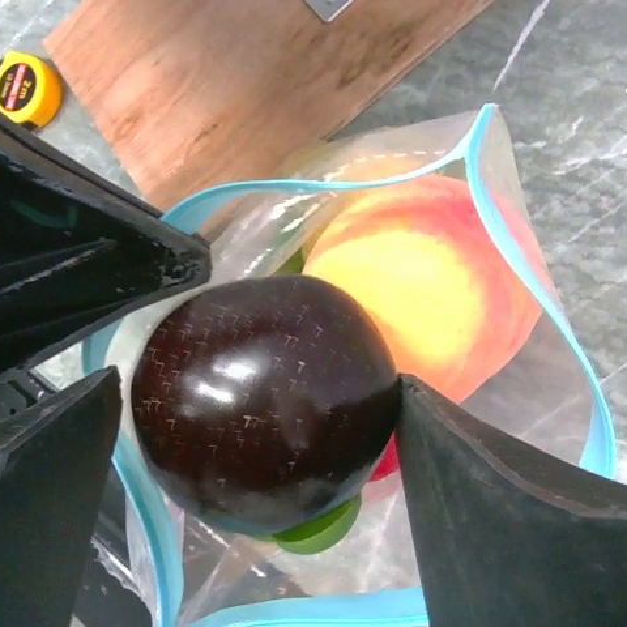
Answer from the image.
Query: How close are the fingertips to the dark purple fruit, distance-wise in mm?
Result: approx. 27 millimetres
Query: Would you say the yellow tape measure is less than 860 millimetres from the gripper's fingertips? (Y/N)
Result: Y
